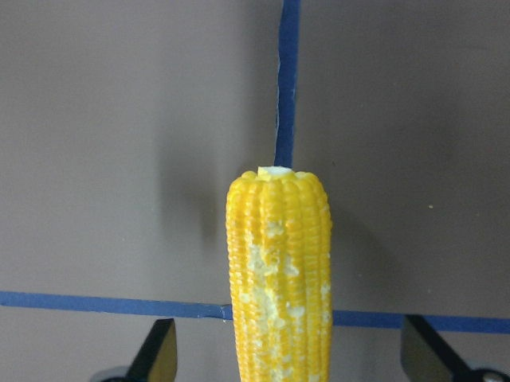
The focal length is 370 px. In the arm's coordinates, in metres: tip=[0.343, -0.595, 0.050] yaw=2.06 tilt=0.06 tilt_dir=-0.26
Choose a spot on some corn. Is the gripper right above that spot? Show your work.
Corn: pixel (278, 271)
Where the gripper would land: (285, 316)
Error right in the image ≈ -0.003 m
Error up in the image ≈ 0.022 m
Image right, in the arm's axes = (cos(yaw), sin(yaw)) = (cos(2.06), sin(2.06)) = (-0.470, 0.883)
Image up, in the arm's axes = (-sin(yaw), cos(yaw)) = (-0.883, -0.470)
Move = error right · image right + error up · image up = -0.003 · (-0.470, 0.883) + 0.022 · (-0.883, -0.470) = (-0.018, -0.013) m
Target = tip + move = (0.343, -0.595) + (-0.018, -0.013) = (0.325, -0.608) m
Distance to move = √((-0.018)² + (-0.013)²) = 0.022 m
Lined up (within 0.02 m)? 0.022 ≥ 0.02, so no
